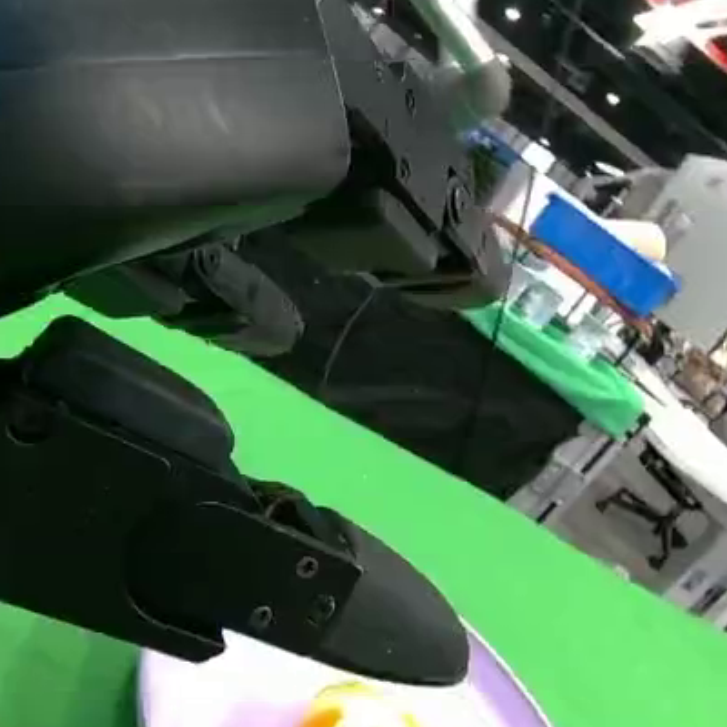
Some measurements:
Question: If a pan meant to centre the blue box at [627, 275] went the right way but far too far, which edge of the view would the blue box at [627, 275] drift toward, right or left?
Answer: left

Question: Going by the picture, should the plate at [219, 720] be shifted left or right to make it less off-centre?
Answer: right

